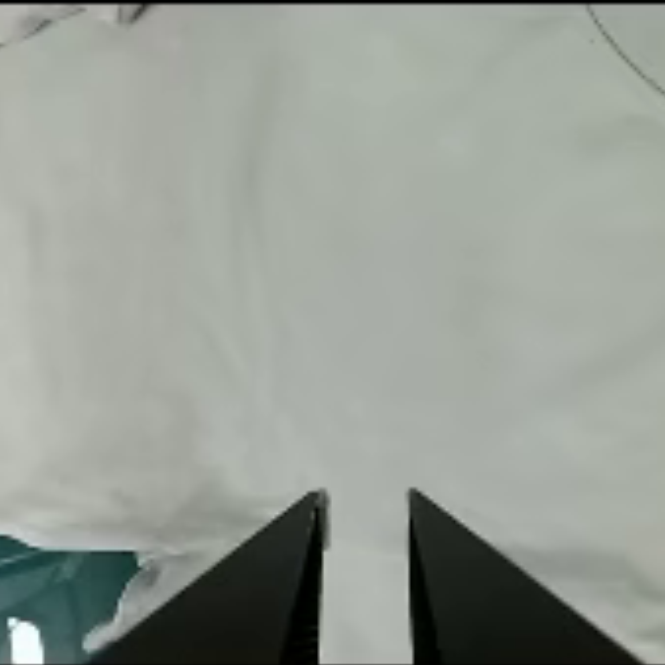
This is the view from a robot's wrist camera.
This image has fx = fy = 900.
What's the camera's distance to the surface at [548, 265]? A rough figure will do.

Maybe 27 centimeters.

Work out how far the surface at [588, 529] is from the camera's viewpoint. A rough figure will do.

About 29 centimeters from the camera.

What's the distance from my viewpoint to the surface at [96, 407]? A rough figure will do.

Close to 38 centimeters.

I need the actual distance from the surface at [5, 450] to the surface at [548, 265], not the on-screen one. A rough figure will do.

roughly 27 centimeters

